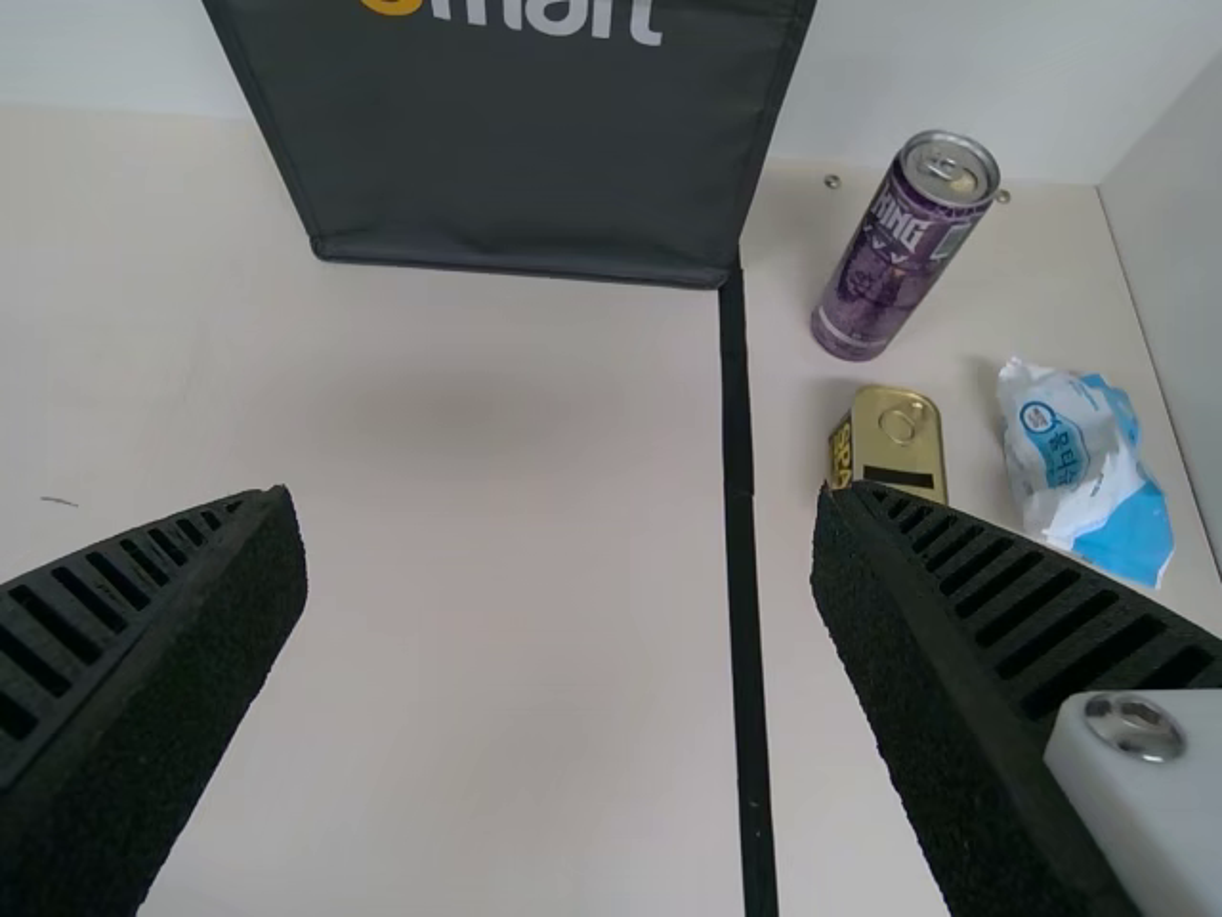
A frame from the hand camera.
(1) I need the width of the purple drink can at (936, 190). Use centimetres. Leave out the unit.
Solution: 5.3
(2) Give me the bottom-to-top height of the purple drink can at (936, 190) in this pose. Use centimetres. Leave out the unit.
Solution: 15.2
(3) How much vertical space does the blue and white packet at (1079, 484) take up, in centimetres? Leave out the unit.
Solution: 7.6
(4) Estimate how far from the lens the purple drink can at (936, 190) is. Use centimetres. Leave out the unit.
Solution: 39.1
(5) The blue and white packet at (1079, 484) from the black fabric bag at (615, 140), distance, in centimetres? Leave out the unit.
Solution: 33.1
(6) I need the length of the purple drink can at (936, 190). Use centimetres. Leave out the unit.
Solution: 15.6
